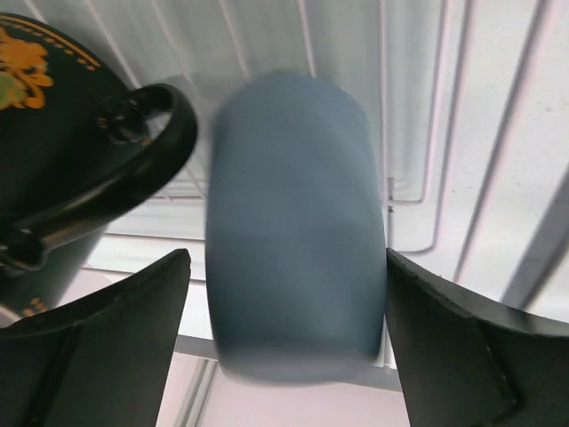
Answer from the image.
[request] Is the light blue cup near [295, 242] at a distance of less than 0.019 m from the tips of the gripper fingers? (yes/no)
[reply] no
